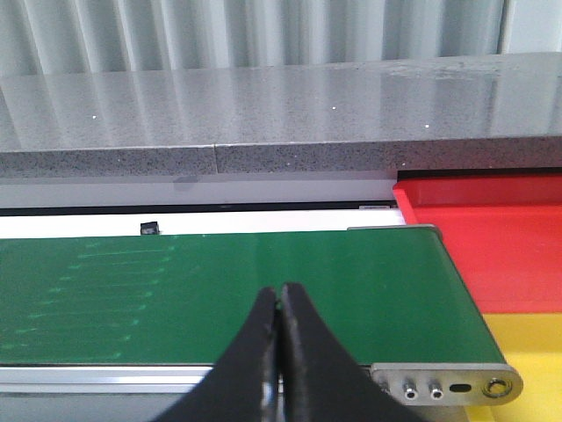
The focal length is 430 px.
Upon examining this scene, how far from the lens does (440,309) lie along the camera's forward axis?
281 mm

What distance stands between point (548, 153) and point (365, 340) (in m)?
0.365

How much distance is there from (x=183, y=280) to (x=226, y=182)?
24.9 centimetres

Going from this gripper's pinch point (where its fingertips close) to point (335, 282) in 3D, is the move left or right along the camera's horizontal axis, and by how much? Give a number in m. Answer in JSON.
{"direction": "right", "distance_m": 0.038}

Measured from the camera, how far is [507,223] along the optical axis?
495 mm

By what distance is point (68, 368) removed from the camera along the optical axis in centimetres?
25.8

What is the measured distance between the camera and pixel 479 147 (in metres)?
0.493

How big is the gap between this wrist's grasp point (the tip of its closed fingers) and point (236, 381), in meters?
0.047

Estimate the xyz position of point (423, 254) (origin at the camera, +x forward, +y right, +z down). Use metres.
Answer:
(0.337, 0.113, 0.042)

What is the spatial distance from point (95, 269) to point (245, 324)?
0.293 m

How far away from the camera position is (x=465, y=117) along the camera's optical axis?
0.560 m

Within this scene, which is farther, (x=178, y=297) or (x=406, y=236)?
(x=406, y=236)

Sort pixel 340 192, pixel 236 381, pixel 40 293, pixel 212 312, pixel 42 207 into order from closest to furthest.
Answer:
pixel 236 381 < pixel 212 312 < pixel 40 293 < pixel 340 192 < pixel 42 207

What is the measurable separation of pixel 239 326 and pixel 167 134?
36.0cm

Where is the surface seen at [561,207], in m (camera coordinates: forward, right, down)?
(0.517, 0.336, 0.009)

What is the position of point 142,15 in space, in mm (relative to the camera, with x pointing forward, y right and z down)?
(967, -300, -410)

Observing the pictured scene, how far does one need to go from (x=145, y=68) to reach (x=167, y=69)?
4.9cm

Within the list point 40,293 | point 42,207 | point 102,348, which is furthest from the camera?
point 42,207

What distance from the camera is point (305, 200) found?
22.44 inches

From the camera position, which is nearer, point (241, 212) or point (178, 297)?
point (178, 297)

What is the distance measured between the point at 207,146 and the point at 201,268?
0.223 meters

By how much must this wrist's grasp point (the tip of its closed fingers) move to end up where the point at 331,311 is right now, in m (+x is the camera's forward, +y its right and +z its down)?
(0.169, 0.032, 0.041)

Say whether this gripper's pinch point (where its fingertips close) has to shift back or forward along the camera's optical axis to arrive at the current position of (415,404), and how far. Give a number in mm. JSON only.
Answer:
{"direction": "forward", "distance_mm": 125}

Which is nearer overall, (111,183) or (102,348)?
(102,348)

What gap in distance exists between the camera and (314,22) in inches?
36.76

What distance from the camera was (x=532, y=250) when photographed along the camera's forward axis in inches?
17.50

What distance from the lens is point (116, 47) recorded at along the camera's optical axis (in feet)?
3.291
